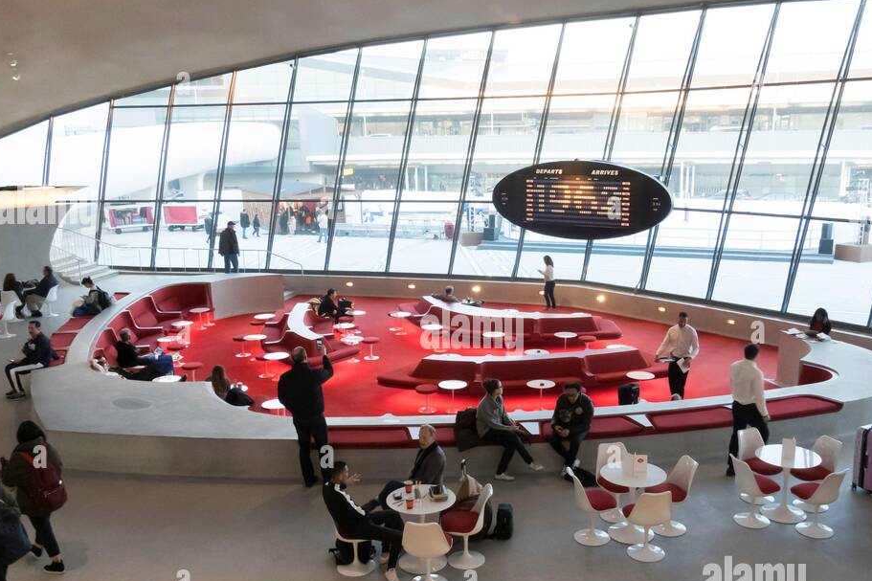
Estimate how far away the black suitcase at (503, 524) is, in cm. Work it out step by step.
Endpoints: (504, 502), (502, 540)
Actual size ~ 34.4 cm
Apparent size = sqrt((504 - 502)**2 + (540 - 502)**2) = 38 px
Focal length ~ 810 px
Depth = focal length * actual size / apparent size = 810 * 34.4 / 38 = 733.3 cm
